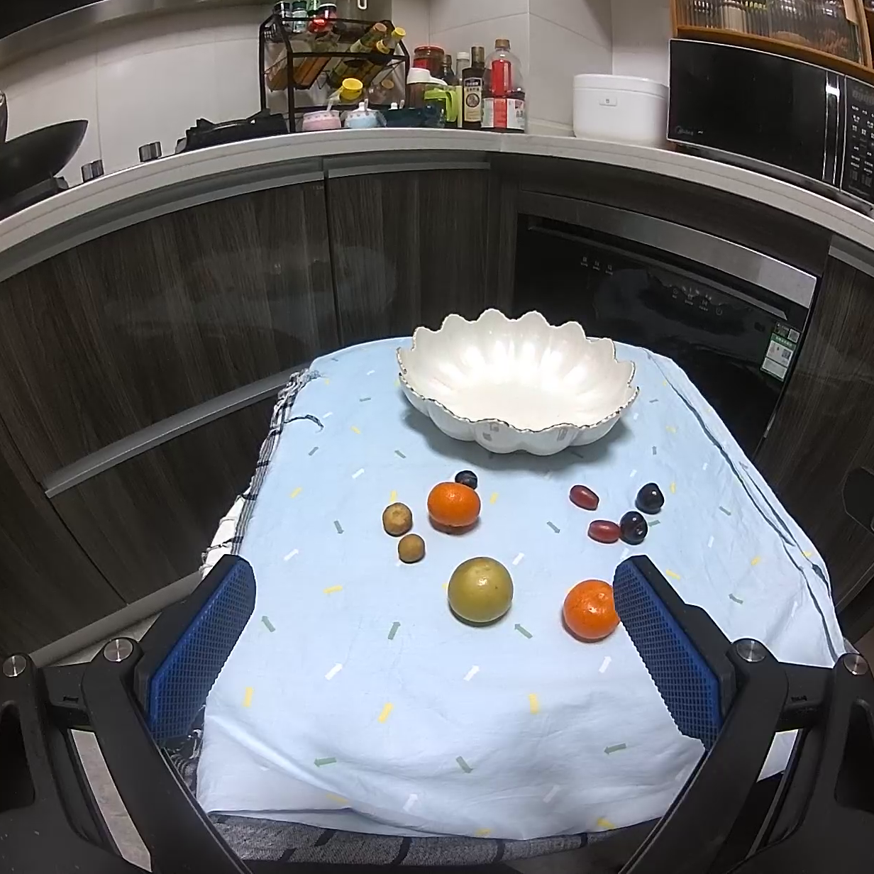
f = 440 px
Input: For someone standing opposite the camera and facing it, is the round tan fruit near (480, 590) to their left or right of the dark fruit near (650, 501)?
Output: Right.
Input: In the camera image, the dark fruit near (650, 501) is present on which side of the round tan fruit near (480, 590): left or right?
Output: Right.
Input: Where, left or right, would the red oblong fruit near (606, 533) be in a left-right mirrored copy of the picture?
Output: Left.
